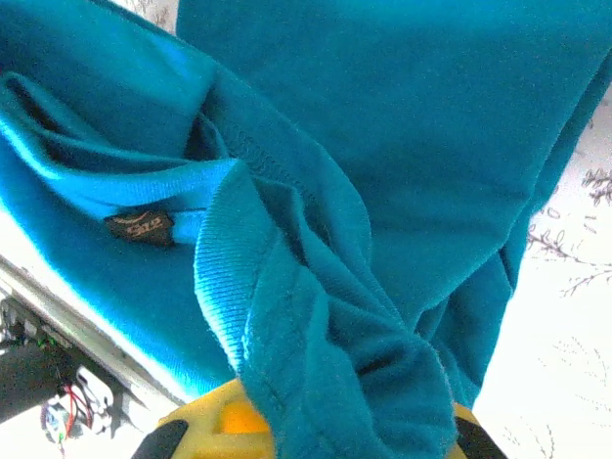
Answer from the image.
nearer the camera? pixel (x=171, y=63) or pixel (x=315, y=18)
pixel (x=171, y=63)
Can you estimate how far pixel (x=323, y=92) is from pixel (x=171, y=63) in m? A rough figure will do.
about 0.08 m
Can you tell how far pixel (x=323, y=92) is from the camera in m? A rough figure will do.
about 0.19 m
